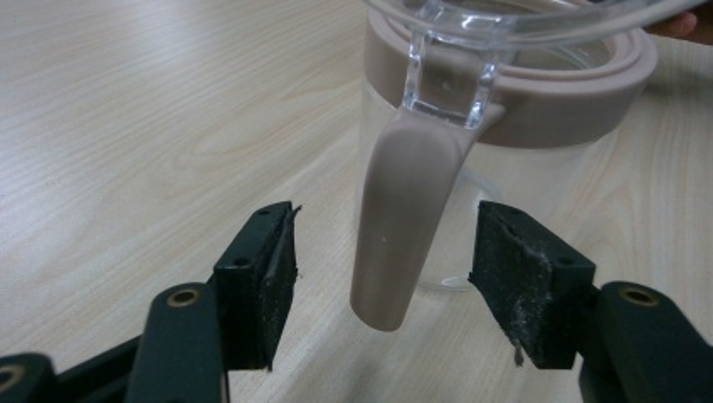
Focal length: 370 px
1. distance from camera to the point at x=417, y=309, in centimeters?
About 14.3 cm from the camera.
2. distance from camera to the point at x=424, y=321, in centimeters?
About 14.0 cm from the camera.
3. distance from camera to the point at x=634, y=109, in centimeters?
About 25.3 cm from the camera.
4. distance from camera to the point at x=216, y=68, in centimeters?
About 26.1 cm from the camera.
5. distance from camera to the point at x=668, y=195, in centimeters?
About 19.5 cm from the camera.
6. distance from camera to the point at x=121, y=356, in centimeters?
About 6.3 cm from the camera.
